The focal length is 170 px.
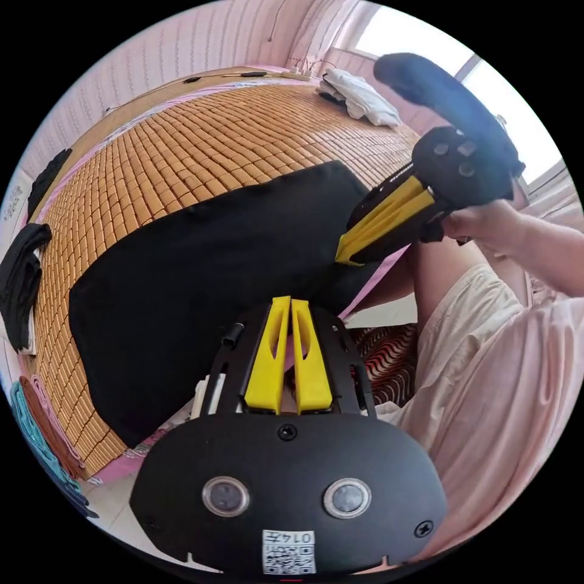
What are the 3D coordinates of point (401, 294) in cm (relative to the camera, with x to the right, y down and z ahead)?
(39.2, -1.1, 55.3)

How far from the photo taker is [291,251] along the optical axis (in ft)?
0.775

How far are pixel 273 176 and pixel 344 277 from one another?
0.757 feet

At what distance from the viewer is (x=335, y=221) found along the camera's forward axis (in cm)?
26.2

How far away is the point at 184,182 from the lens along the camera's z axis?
0.783 ft

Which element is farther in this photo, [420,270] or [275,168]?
[420,270]

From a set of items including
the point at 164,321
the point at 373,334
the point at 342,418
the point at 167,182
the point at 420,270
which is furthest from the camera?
the point at 373,334

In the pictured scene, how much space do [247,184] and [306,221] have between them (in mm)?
136

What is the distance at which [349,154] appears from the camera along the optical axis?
13.12 inches

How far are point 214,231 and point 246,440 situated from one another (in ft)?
0.801

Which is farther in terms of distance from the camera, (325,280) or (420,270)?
(420,270)

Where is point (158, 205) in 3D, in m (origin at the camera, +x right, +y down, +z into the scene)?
(-0.239, -0.162, 0.219)

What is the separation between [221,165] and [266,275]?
0.860ft

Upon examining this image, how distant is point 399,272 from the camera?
486 mm

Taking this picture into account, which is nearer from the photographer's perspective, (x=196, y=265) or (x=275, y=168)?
(x=196, y=265)

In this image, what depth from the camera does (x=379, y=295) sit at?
616 millimetres

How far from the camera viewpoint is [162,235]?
0.201m

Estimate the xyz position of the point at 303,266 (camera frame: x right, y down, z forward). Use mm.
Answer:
(14, -43, 237)

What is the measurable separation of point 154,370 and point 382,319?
111.2cm

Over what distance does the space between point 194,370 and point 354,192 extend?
1.311 feet

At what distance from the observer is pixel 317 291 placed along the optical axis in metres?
0.238

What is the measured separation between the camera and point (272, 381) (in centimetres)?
6.7

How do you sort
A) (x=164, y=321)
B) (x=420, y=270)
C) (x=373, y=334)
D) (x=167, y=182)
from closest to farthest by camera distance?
(x=164, y=321) < (x=167, y=182) < (x=420, y=270) < (x=373, y=334)
